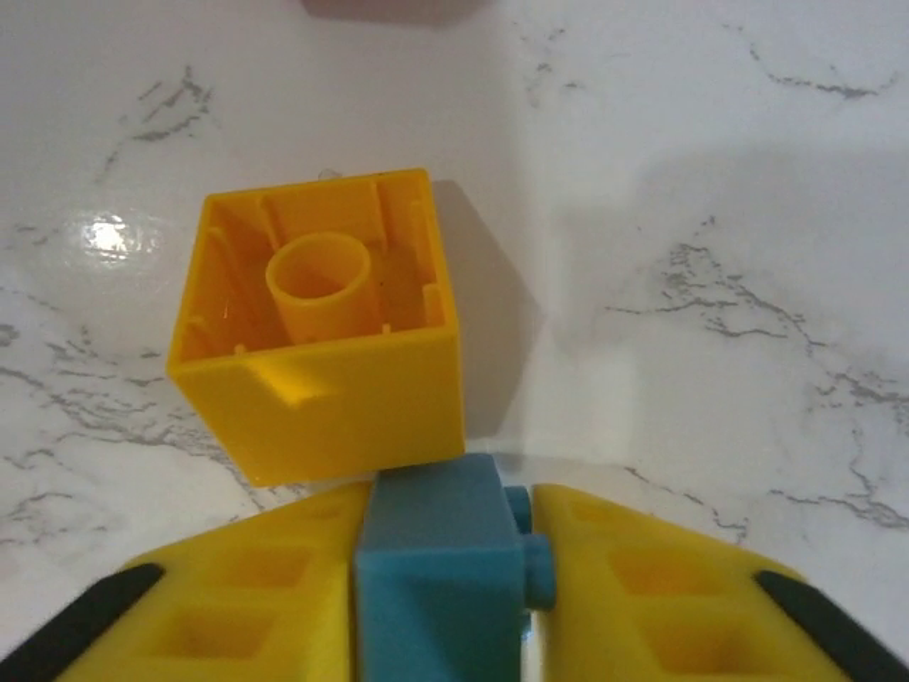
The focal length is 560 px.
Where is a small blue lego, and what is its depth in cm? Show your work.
Pixel: (433, 567)
Edge pixels: (354, 567), (551, 567)
Apparent size = 551 - 354 = 197 px
True size ≈ 2.4 cm
Distance from the camera = focal length * true size / apparent size = 560 * 2.4 / 197 = 6.8 cm
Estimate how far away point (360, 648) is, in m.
0.065
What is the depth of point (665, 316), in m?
0.094
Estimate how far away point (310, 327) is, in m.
0.067
